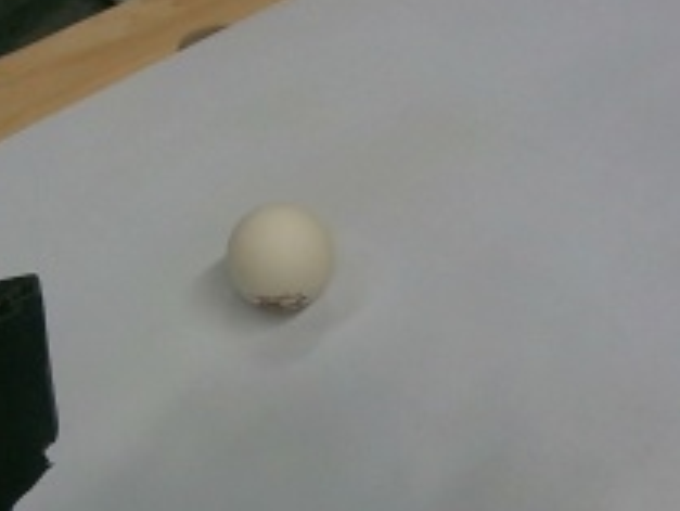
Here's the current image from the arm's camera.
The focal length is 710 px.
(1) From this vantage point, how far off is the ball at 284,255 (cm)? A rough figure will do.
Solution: I'd estimate 25cm.
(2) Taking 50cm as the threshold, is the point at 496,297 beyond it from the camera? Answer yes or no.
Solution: No
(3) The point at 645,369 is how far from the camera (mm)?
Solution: It's roughly 260mm from the lens.
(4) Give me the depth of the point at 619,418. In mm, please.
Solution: Its depth is about 246mm.
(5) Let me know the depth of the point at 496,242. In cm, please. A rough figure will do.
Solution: The point at 496,242 sits about 30cm away.
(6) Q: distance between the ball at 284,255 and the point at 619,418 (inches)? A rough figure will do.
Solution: About 5in apart.
